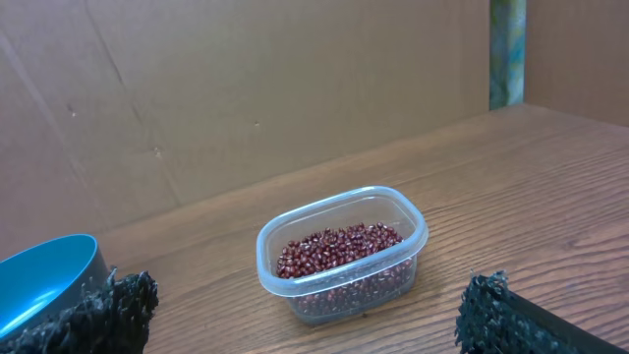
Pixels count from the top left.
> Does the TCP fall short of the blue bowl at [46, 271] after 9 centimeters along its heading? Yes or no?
yes
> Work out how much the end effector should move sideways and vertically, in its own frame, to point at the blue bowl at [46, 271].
31.8 centimeters to the left, 18.9 centimeters down.
